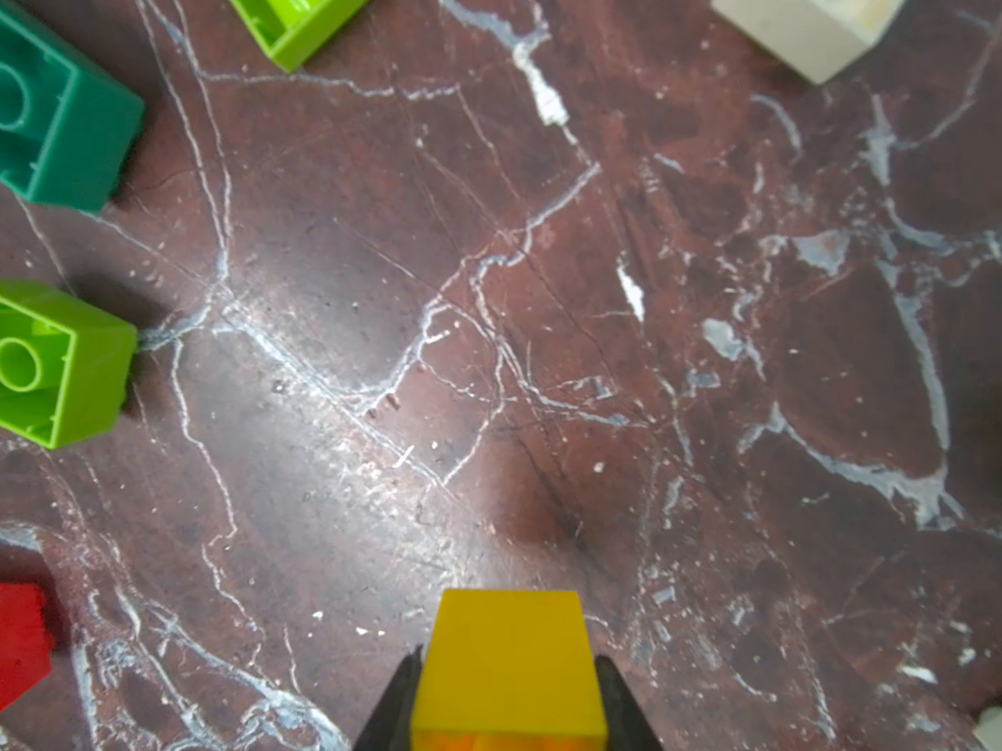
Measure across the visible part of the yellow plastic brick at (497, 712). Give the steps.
Physical size ≈ 3.1 cm
Endpoints: (413, 712), (603, 712)
Apparent size = 603 - 413 = 190 px
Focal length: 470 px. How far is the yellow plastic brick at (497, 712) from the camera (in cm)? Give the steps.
Depth = focal length · physical size / apparent size = 470 · 3.1 / 190 = 7.7 cm
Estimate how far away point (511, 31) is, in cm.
11.8
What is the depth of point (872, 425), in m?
0.13
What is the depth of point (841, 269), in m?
0.12
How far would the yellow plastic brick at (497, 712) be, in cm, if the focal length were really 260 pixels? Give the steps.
Depth = focal length · physical size / apparent size = 260 · 3.1 / 190 = 4.2 cm
